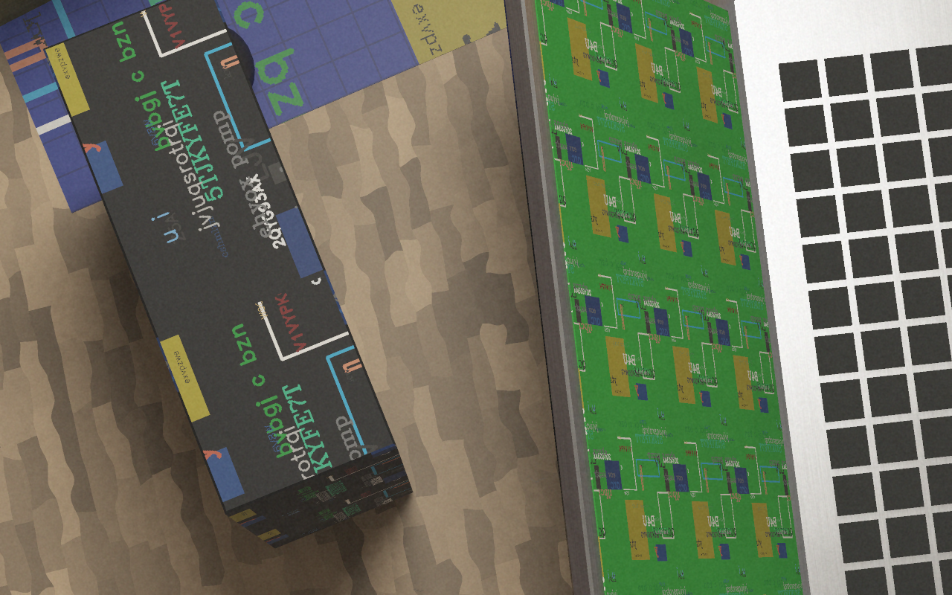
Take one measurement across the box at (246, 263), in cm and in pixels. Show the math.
Real size ≈ 6.0 cm
Endpoints: (143, 304), (312, 238)
Size in the image = √((312 - 143)² + (304 - 238)²) = 181 px
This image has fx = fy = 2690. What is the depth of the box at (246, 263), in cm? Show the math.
Depth = focal length × real size / size in the image = 2690 × 6.0 / 181 = 89.2 cm
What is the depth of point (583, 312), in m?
0.929
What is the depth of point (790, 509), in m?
1.069
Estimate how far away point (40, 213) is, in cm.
111.0
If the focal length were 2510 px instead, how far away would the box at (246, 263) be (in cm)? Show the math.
Depth = focal length × real size / size in the image = 2510 × 6.0 / 181 = 83.2 cm
